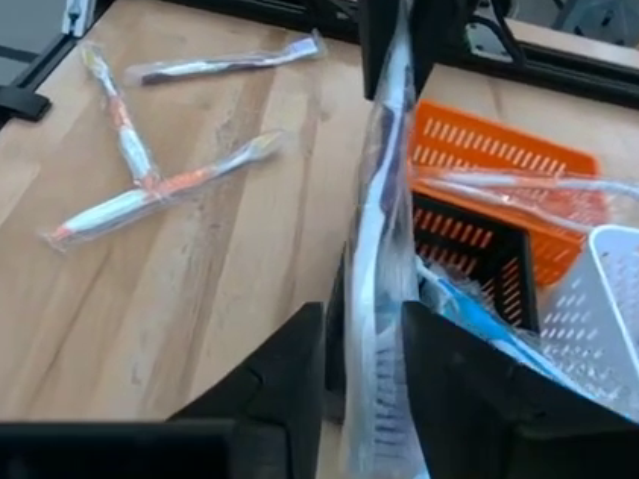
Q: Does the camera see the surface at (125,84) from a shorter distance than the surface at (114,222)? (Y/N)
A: N
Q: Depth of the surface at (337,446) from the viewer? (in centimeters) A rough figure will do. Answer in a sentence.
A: The z-distance from the camera to the surface at (337,446) is 25 centimetres.
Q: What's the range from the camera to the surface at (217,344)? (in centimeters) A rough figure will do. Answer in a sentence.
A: Looking through the camera, the surface at (217,344) is about 28 centimetres away.
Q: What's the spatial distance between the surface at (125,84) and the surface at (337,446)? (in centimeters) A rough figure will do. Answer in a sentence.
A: The surface at (125,84) and the surface at (337,446) are 34 centimetres apart.
